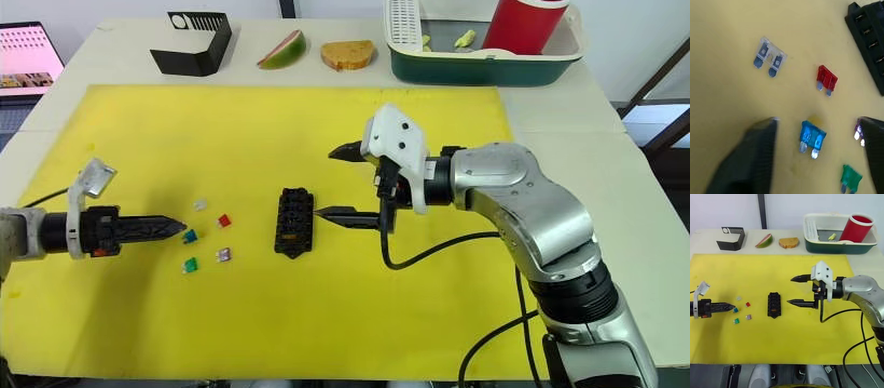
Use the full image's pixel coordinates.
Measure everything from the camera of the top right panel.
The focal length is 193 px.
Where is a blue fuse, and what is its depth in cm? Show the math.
Pixel: (811, 137)
Opposite edges: (805, 151), (815, 126)
Span in pixels = √((815 − 805)² + (151 − 126)²) = 27 px
Physical span ≈ 1.5 cm
Distance from the camera = focal length × physical span ÷ span in pixels = 193 × 1.5 ÷ 27 = 10.7 cm
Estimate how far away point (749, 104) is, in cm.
9.0
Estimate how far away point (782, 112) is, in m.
0.102
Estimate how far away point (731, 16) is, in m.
0.098
